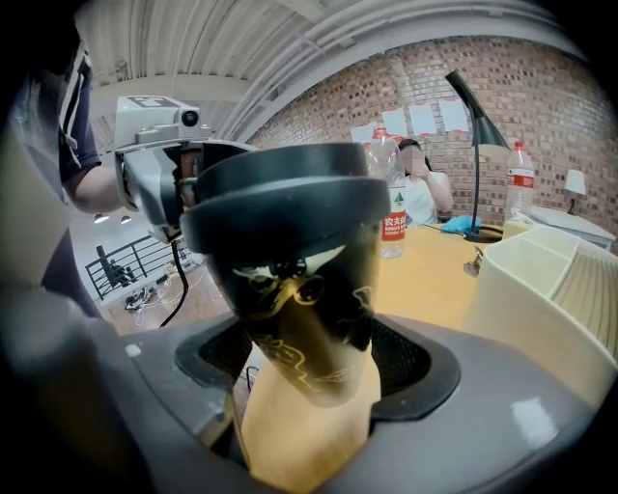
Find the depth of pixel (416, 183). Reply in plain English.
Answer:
The camera sees pixel (416, 183) at a depth of 845 millimeters.
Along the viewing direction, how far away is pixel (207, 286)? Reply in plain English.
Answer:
Looking through the camera, pixel (207, 286) is about 1798 millimeters away.
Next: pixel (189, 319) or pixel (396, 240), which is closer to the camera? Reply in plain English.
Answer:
Looking at pixel (189, 319) and pixel (396, 240), the camera sits closer to pixel (396, 240).
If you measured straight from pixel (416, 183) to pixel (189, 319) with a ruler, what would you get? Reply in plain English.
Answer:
Measured point to point, pixel (416, 183) and pixel (189, 319) are 2375 millimeters apart.
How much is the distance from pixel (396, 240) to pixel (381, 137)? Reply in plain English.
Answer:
Measured point to point, pixel (396, 240) and pixel (381, 137) are 238 millimeters apart.
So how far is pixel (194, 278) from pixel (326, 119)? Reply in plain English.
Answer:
distance from pixel (194, 278) to pixel (326, 119) is roughly 3128 millimeters
